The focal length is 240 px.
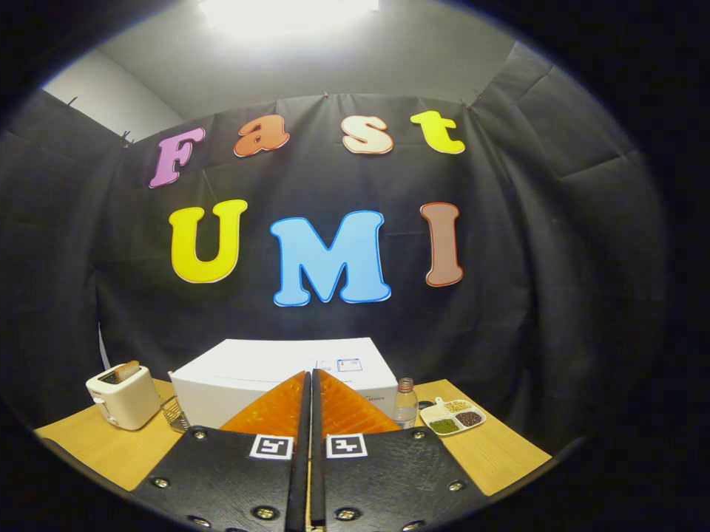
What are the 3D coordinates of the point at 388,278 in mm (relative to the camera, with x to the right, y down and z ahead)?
(100, 43, 710)

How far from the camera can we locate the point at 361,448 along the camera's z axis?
0.195ft

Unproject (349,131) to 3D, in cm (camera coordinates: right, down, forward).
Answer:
(0.2, -57.1, 77.3)

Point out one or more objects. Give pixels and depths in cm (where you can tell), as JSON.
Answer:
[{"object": "clear bottle", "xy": [405, 403]}, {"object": "food tray", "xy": [455, 416], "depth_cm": 47.1}, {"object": "wire rack", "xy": [175, 414]}, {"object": "microwave", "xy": [249, 373], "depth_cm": 36.3}, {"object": "toaster", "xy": [123, 397]}, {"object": "table", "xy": [94, 439]}]

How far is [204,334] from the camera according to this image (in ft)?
2.136

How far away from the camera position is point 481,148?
2.609 feet

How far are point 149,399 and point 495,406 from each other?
4.032 feet

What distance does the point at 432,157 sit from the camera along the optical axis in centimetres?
77.8

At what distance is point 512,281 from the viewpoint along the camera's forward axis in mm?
739

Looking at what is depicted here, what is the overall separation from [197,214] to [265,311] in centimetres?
45.4

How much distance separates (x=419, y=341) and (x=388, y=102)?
109.4cm

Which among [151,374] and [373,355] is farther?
[151,374]

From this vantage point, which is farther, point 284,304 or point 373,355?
point 284,304

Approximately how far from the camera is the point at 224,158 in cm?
73.1

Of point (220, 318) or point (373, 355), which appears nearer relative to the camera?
point (373, 355)

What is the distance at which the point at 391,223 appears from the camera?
0.725 meters

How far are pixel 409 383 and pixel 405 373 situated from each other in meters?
0.370

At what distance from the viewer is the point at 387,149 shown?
769 millimetres
